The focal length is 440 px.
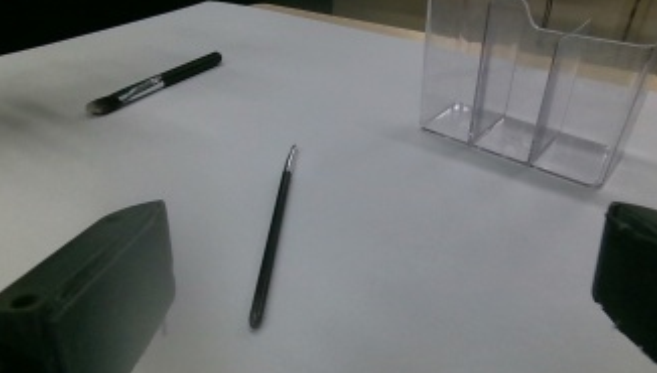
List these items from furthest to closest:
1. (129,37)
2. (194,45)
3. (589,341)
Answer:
(129,37) > (194,45) > (589,341)

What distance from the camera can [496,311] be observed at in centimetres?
18.7

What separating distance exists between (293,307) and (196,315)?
4.3cm

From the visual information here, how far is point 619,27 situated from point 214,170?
26.5 centimetres

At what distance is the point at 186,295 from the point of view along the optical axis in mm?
205

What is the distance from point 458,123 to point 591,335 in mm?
160

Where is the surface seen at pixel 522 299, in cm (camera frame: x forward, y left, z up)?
(19.1, -8.7, -5.0)

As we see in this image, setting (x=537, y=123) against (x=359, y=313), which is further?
(x=537, y=123)

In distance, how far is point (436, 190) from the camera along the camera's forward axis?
261 millimetres

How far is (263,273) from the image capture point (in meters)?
0.207

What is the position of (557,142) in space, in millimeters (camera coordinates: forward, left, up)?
(253, -135, 26)

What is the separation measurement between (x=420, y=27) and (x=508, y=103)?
1.465 meters

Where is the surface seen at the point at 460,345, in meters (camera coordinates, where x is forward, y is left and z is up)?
(0.175, -0.053, -0.064)

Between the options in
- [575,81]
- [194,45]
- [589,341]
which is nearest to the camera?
[589,341]

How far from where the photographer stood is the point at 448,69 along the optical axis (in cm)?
28.1

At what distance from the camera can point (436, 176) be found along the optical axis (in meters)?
0.272

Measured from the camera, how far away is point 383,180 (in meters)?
0.271

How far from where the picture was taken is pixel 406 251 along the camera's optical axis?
0.722 ft

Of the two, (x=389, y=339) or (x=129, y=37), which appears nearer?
(x=389, y=339)

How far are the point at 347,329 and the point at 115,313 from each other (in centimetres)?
13.0

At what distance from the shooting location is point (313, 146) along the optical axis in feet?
1.013

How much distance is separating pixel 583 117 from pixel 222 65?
339mm

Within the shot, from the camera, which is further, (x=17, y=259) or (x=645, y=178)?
(x=645, y=178)
